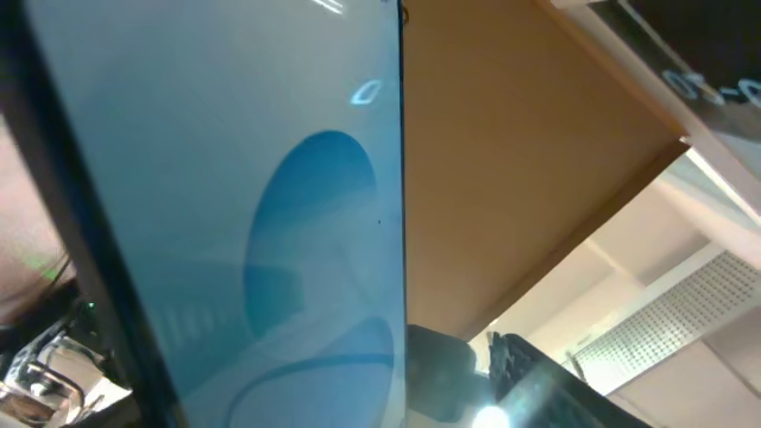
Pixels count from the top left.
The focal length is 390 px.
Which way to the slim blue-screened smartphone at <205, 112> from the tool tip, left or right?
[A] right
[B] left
B

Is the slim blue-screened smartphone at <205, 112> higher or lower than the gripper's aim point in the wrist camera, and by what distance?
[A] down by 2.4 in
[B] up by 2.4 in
B

